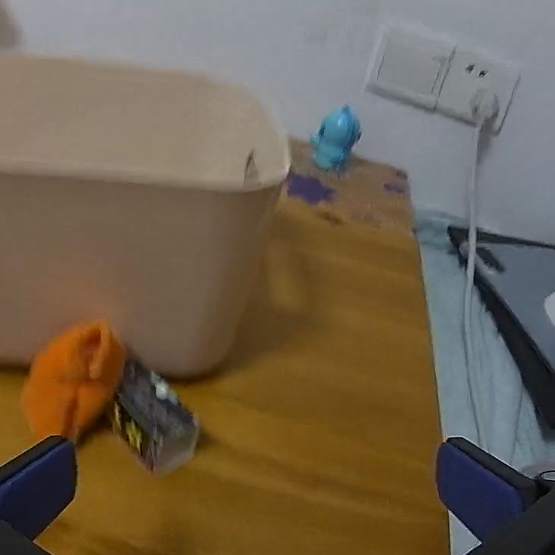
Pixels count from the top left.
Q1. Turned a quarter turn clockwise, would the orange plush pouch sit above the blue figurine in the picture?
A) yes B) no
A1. A

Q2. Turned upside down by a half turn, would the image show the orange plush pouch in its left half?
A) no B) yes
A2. A

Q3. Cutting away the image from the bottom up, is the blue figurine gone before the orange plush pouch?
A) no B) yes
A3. A

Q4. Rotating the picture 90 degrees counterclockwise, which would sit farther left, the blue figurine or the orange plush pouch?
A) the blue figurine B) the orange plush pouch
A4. A

